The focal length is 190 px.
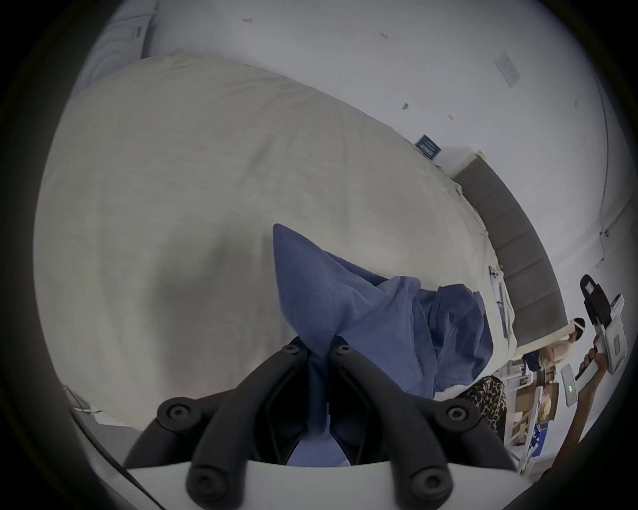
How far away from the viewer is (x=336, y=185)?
0.29 metres

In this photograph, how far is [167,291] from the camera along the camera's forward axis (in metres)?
0.12

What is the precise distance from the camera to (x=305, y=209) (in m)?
0.24

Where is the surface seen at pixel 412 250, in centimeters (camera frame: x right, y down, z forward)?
(17.6, -0.9, 32.7)

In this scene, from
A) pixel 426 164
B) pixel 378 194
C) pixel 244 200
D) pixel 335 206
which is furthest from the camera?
pixel 426 164

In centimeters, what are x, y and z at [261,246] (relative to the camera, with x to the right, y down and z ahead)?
(-6.0, -1.0, 18.6)

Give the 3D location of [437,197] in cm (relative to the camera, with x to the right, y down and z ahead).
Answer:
(42.6, -21.0, 57.7)

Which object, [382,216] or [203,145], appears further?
[382,216]

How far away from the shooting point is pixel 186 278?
13.7cm

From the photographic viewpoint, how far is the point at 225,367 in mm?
122

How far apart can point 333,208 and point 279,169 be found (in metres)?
0.10

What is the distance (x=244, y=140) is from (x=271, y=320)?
10.33 inches

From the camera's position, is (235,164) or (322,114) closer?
(235,164)

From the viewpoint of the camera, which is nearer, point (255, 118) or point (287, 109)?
point (255, 118)

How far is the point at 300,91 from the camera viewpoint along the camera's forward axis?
52.6 cm

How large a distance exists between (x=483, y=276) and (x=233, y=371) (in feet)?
2.53

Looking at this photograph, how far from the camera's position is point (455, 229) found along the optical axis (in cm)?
52.7

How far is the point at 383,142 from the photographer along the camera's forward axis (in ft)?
1.90

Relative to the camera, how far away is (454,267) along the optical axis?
40.4 cm

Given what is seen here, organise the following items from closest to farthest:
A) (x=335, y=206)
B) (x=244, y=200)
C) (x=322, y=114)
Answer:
(x=244, y=200) < (x=335, y=206) < (x=322, y=114)

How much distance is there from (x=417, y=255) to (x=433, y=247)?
0.305ft

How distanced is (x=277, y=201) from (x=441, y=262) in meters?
0.38

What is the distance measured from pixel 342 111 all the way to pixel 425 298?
27.77 inches
